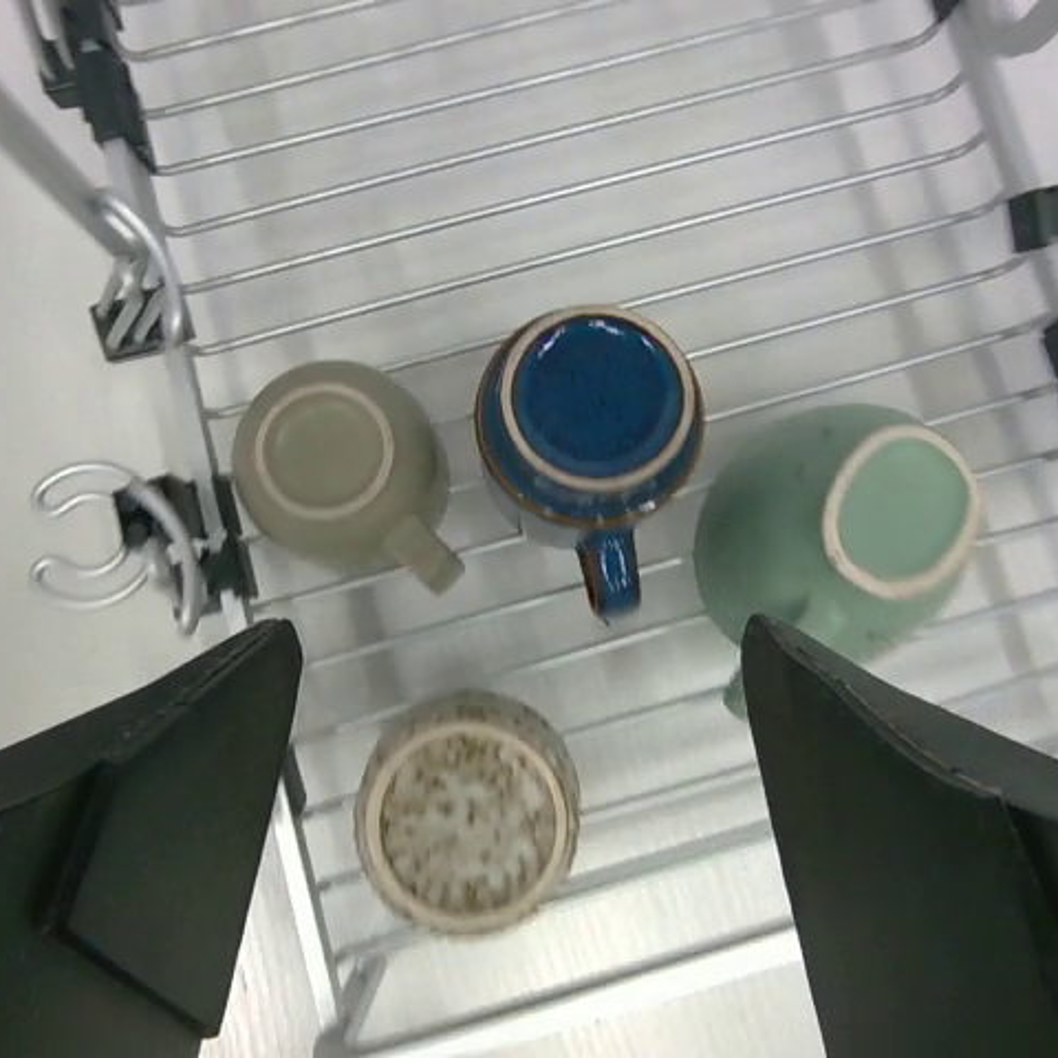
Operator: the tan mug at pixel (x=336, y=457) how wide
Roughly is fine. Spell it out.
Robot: six centimetres
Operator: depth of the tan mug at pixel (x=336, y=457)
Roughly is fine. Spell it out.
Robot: twenty-five centimetres
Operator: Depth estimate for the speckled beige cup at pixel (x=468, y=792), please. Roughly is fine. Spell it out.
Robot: twenty-five centimetres
